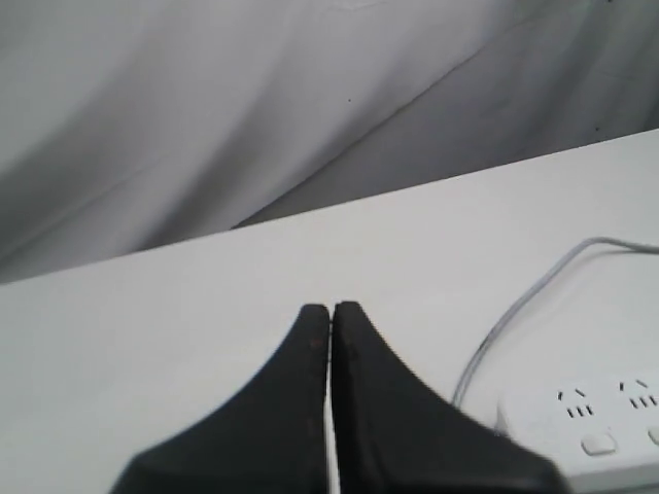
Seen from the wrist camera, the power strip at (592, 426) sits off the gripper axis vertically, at sixteen centimetres down.
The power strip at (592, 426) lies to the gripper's right.
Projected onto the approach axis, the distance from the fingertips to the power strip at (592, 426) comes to sixteen centimetres.
